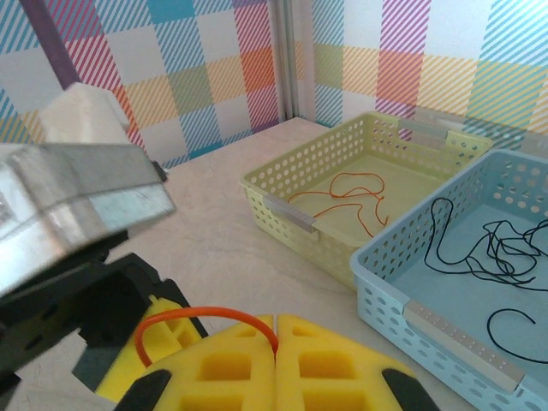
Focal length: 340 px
Depth to point (343, 368), please. Use mm.
About 70 millimeters.

Estimate the camera's range to point (232, 341). Use mm.
About 76 millimeters.

Estimate how far from the lens point (395, 372) is. Use mm.
About 62 millimeters.

the depth at point (179, 214) in mm?
About 542 millimeters.

Checking: how far is point (143, 239) from my camera right now in mm?
About 500 millimeters.

Work out how far point (271, 165) is from the camera's viewpoint. Use mm.
About 476 millimeters.

